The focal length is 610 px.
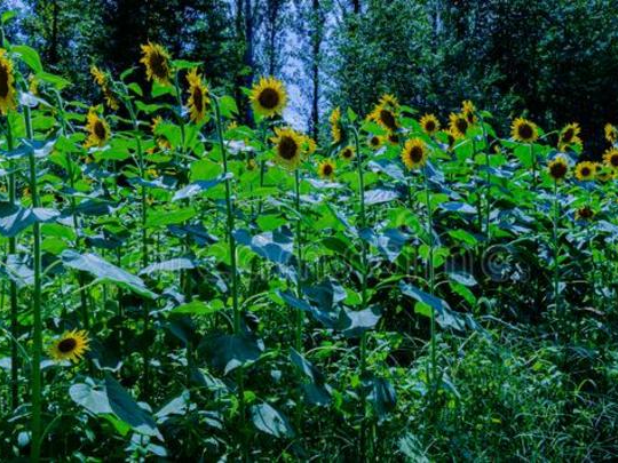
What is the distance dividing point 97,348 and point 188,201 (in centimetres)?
100

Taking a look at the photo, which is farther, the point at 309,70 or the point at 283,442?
the point at 309,70

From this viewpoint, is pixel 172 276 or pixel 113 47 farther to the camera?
pixel 113 47

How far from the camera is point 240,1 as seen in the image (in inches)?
901

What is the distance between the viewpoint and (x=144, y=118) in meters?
15.5

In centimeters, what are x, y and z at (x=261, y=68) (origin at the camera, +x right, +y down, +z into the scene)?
(-207, -713, 2662)

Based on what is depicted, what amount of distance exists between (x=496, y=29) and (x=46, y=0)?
56.6 ft

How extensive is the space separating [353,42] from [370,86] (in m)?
1.49

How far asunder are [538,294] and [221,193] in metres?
2.44

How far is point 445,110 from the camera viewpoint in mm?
13684

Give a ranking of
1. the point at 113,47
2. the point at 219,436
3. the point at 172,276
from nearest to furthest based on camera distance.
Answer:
the point at 219,436 → the point at 172,276 → the point at 113,47

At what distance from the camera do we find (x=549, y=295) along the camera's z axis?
359 cm

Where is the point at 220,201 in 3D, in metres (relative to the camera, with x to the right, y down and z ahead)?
(-0.31, -0.10, 2.14)

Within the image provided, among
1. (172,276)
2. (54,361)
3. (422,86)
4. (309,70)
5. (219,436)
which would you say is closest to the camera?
(54,361)

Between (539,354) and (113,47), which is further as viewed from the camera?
(113,47)

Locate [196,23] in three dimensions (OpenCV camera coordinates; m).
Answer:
(-3.31, -6.12, 17.98)

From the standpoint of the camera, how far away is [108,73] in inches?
105

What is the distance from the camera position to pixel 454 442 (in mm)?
2218

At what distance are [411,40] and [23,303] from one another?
540 inches

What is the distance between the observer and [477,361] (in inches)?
110

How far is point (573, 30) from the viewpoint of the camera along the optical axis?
17.5 metres

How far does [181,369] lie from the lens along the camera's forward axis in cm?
262

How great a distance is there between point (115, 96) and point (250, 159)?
92 centimetres
